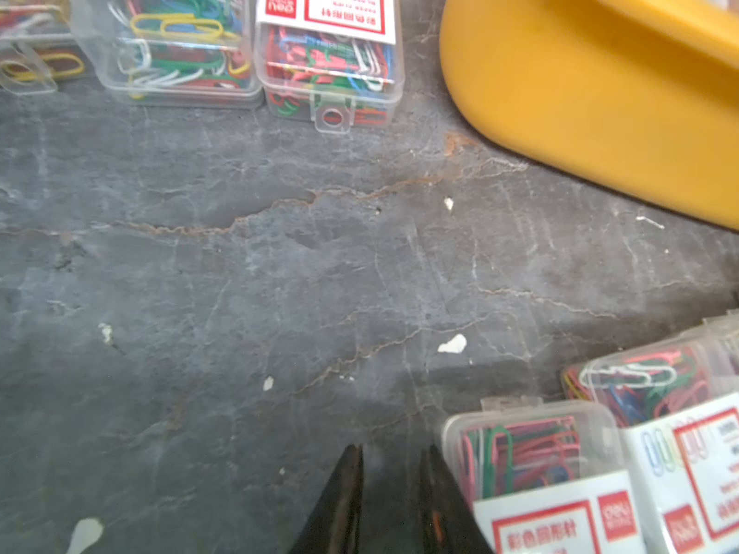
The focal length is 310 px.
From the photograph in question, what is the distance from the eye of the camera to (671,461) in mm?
85

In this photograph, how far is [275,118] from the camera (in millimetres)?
127

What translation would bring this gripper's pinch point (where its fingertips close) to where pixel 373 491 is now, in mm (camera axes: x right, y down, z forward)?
(-6, 12, 3)

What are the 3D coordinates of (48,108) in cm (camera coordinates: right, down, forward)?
(-11.0, -5.5, 11.7)

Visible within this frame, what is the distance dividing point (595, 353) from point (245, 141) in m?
0.158

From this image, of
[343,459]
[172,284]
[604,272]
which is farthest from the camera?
[604,272]

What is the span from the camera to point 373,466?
3.90 inches

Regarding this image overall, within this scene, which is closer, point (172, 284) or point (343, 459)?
point (343, 459)

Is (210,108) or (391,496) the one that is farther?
(210,108)

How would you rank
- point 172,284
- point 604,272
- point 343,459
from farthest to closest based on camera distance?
1. point 604,272
2. point 172,284
3. point 343,459

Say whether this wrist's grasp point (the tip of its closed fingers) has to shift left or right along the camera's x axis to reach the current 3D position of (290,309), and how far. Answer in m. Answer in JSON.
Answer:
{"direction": "left", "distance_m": 0.035}

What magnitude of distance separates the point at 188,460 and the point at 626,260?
181mm

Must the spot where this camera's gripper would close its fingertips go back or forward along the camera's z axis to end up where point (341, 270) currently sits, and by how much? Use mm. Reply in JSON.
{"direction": "forward", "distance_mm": 20}

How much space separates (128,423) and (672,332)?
20.4 centimetres

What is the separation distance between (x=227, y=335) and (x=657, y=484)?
0.449 ft

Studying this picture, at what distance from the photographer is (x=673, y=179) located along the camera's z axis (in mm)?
110

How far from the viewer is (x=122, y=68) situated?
0.110 m

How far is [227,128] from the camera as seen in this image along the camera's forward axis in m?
0.123

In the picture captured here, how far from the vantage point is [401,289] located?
11.5cm

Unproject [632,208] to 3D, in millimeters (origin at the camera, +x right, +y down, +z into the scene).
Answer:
(126, -31, 139)

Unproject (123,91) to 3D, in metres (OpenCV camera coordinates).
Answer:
(-0.084, -0.060, 0.114)

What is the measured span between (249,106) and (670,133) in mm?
146

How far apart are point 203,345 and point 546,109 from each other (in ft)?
0.444

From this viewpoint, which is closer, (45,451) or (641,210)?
(45,451)

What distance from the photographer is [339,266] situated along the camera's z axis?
0.376 feet

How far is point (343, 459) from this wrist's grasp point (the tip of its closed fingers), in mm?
18

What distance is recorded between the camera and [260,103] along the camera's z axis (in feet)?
0.409
